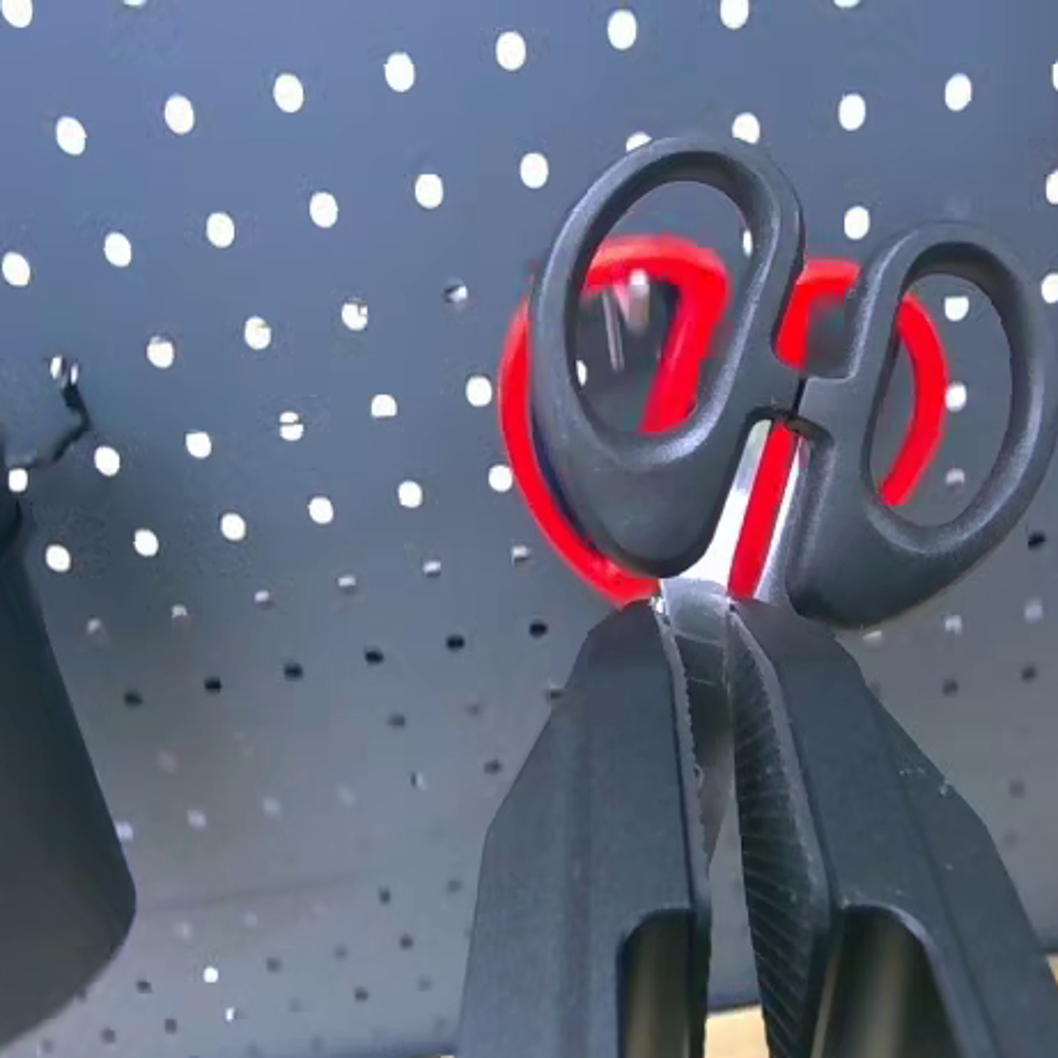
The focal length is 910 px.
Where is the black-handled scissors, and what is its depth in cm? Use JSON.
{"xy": [648, 494], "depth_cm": 10.3}
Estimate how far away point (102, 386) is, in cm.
20.7
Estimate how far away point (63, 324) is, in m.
0.20
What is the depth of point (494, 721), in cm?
25.8
